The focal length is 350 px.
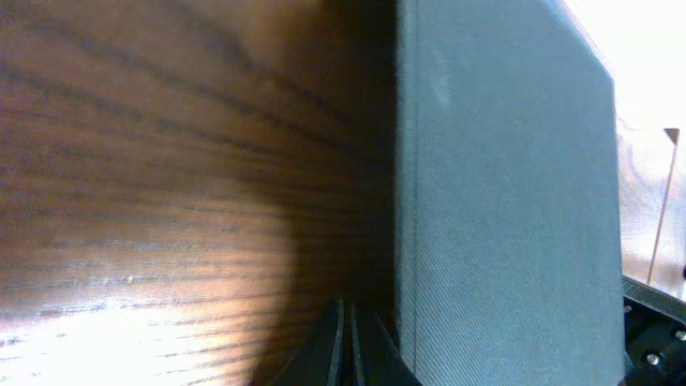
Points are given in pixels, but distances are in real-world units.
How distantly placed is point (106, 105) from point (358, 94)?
0.09 meters

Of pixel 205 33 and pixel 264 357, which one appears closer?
pixel 205 33

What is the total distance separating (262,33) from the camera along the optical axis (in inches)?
4.66

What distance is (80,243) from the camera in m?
0.09

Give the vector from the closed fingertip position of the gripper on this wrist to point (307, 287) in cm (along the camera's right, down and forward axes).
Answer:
(-1.5, 0.6, 5.1)

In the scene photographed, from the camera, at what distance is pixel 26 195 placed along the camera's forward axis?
0.09 meters

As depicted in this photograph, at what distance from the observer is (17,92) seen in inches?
3.23

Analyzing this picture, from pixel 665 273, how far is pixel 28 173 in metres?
1.22

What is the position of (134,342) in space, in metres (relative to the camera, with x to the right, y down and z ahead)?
(-0.065, 0.046, 0.106)

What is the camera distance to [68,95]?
88 millimetres

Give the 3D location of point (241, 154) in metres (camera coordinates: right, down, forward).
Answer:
(-0.036, -0.013, 0.120)

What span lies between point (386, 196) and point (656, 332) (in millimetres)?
189

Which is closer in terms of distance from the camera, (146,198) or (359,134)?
(146,198)

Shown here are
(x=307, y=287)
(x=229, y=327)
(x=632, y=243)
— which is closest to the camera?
(x=229, y=327)

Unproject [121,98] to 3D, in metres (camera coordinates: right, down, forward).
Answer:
(-0.062, -0.026, 0.095)

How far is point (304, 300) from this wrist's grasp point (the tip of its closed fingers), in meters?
0.06

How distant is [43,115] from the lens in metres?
0.09

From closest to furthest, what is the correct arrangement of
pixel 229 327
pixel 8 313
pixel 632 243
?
1. pixel 8 313
2. pixel 229 327
3. pixel 632 243

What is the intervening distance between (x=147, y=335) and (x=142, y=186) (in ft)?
0.15

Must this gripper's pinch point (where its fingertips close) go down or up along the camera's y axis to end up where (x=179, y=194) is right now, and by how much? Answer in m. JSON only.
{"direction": "up", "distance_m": 0.033}

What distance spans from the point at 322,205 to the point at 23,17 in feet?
0.34

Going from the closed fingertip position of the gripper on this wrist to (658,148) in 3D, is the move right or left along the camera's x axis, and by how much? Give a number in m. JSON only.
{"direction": "right", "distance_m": 0.557}

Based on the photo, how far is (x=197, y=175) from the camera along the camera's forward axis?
0.366 ft

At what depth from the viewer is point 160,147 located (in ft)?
0.34

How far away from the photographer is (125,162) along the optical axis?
9.8 cm
